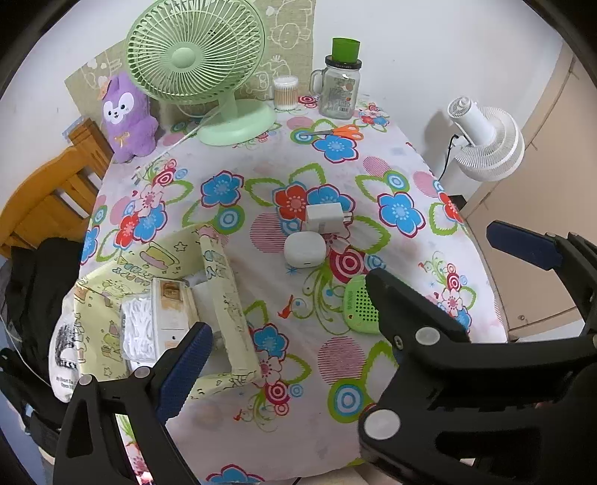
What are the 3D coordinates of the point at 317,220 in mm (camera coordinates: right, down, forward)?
(21, -49, 281)

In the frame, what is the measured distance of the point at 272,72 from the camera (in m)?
0.404

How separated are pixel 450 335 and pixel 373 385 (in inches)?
8.78

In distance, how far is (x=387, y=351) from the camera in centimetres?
25.0

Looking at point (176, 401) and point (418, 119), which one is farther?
point (418, 119)

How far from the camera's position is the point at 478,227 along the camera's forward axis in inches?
43.38

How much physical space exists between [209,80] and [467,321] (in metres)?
0.510

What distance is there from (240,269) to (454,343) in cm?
27.0

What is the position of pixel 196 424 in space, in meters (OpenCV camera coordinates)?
(-0.130, 0.203, 0.208)

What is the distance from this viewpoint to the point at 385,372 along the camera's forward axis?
0.238m

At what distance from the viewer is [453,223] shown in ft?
1.068

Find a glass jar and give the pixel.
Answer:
(338,91)

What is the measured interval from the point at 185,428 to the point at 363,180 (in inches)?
17.81

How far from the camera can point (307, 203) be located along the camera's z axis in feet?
1.095

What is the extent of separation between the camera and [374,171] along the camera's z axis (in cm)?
36.4

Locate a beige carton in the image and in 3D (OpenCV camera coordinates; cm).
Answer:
(172, 313), at (-14.8, 6.1, 22.8)

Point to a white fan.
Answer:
(489,146)

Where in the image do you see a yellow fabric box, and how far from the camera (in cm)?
(224, 299), 18.4 cm

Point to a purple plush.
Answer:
[127, 116]

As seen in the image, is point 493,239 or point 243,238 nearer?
point 493,239

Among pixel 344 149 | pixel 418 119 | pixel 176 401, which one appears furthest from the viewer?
pixel 418 119

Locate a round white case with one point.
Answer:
[304, 250]

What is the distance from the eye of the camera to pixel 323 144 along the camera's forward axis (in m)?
0.391
